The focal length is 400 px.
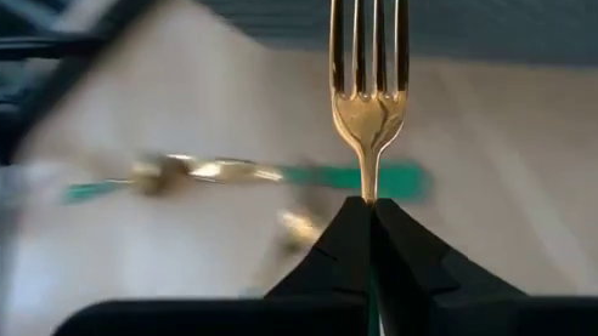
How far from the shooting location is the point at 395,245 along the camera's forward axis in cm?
7.6

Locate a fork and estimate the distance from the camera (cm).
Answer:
(367, 119), 11.2 cm

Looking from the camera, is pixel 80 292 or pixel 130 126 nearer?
pixel 80 292

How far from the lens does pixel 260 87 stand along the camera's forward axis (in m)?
0.332

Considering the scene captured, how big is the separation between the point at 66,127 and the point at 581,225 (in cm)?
61.3

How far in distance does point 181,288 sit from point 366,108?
0.253m

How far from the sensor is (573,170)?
17.3 cm

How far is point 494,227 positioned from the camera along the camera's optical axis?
0.613 ft

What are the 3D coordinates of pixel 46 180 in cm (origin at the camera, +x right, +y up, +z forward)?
(-33.8, -1.6, 55.8)

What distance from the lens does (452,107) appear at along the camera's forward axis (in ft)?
0.719

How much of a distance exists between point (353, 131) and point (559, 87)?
0.139 metres

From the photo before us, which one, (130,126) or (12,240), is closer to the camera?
(130,126)

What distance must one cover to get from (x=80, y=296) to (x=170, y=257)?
0.447ft

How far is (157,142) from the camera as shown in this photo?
0.405 meters

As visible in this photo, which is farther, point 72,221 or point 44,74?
point 44,74

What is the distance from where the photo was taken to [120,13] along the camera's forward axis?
514mm

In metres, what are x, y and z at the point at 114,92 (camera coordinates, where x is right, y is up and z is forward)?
(-0.229, 0.094, 0.509)

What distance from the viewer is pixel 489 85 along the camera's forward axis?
0.209 metres
